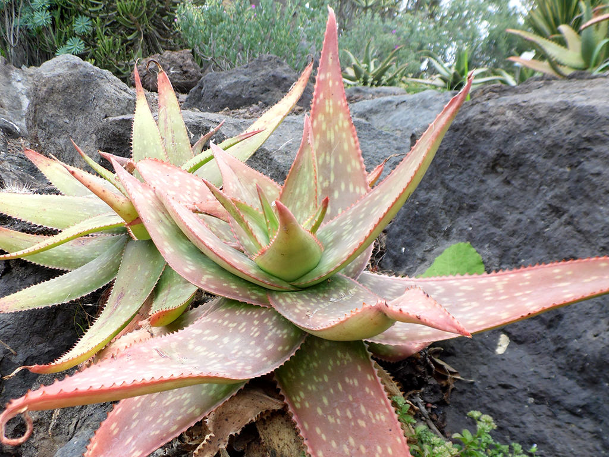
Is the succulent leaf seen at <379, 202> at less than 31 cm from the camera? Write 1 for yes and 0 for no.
0

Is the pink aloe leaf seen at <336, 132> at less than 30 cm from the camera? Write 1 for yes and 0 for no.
0

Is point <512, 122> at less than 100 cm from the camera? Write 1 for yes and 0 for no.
1

